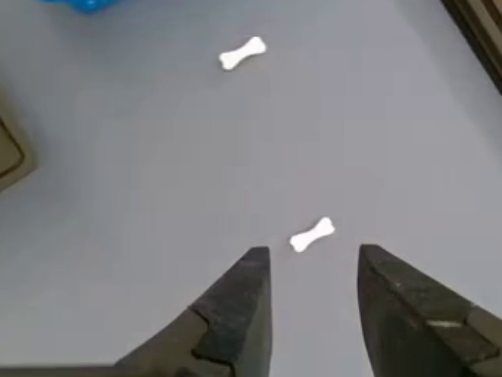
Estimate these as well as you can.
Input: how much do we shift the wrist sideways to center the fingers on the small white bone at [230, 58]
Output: Left: 0.03 m
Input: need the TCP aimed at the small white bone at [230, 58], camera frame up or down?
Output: Up
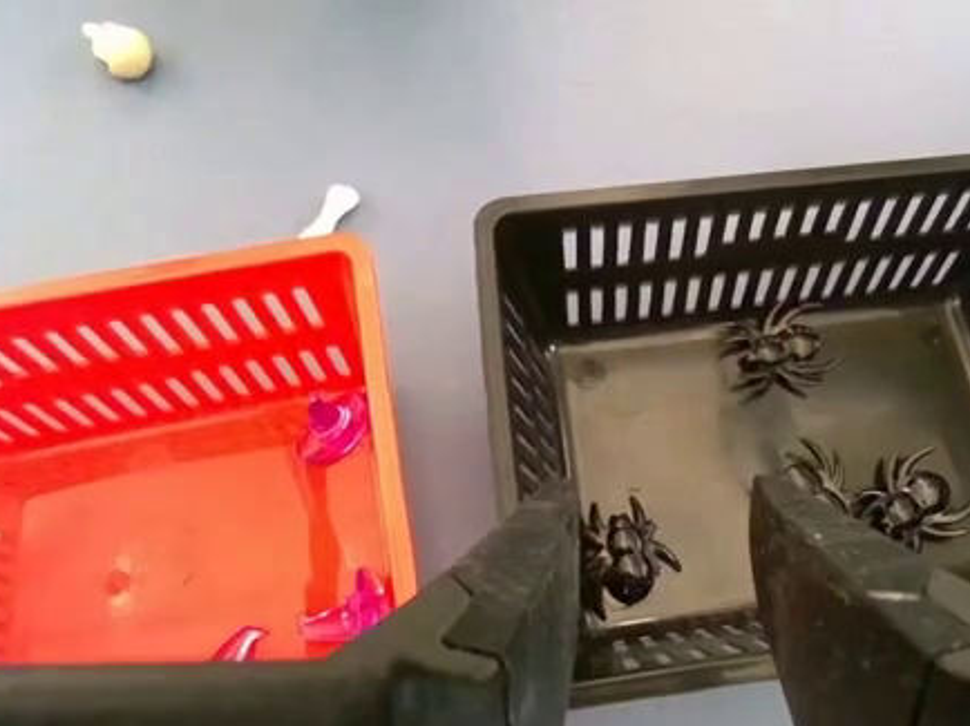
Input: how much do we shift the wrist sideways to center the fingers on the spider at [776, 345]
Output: Right: 0.04 m
